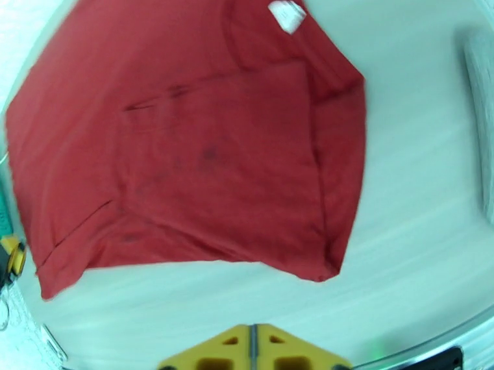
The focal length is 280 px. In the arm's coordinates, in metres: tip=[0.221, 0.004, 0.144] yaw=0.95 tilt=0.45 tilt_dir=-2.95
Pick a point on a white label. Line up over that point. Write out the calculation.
White label: pixel (287, 13)
Spot straight below the gripper: (316, 236)
Offset right in the picture ≈ -0.021 m
Offset up in the picture ≈ 0.186 m
Picture right, in the arm's axes = (cos(yaw), sin(yaw)) = (cos(0.95), sin(0.95)) = (0.582, 0.813)
Picture up, in the arm's axes = (-sin(yaw), cos(yaw)) = (-0.813, 0.582)
Move = offset right × picture right + offset up × picture up = -0.021 × (0.582, 0.813) + 0.186 × (-0.813, 0.582) = (-0.163, 0.091) m
New position = tip + move = (0.221, 0.004) + (-0.163, 0.091) = (0.058, 0.095) m
Distance to move = √((-0.163)² + 0.091²) = 0.187 m
Lined up before moving (within 0.02 m)? 0.187 ≥ 0.02, so no
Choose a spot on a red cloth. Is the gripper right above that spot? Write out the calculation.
Red cloth: pixel (179, 130)
Spot straight below the gripper: (316, 236)
Offset right in the picture ≈ -0.121 m
Offset up in the picture ≈ 0.085 m
Picture right, in the arm's axes = (cos(yaw), sin(yaw)) = (cos(0.95), sin(0.95)) = (0.582, 0.813)
Picture up, in the arm's axes = (-sin(yaw), cos(yaw)) = (-0.813, 0.582)
Move = offset right × picture right + offset up × picture up = -0.121 × (0.582, 0.813) + 0.085 × (-0.813, 0.582) = (-0.140, -0.049) m
New position = tip + move = (0.221, 0.004) + (-0.140, -0.049) = (0.081, -0.045) m
Distance to move = √((-0.140)² + (-0.049)²) = 0.148 m
Lined up (within 0.02 m)? 0.148 ≥ 0.02, so no
